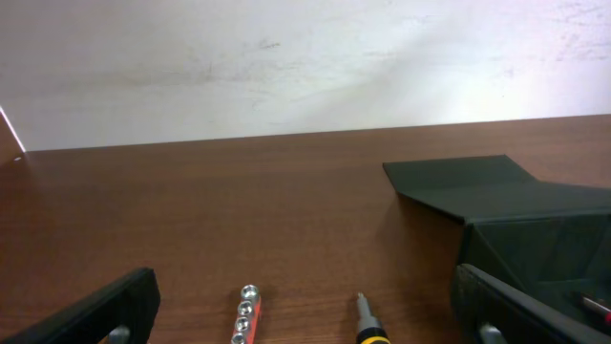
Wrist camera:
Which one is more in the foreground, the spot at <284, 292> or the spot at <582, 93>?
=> The spot at <284, 292>
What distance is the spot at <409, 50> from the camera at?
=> 563 millimeters
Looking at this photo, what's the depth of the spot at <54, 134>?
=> 608 millimeters
